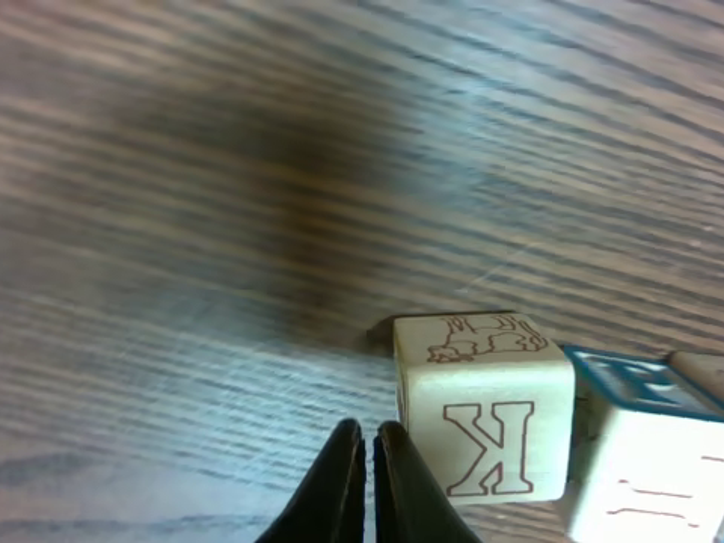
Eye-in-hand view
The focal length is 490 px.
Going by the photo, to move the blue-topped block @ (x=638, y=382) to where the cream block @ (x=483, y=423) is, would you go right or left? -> left
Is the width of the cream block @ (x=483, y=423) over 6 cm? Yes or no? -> no
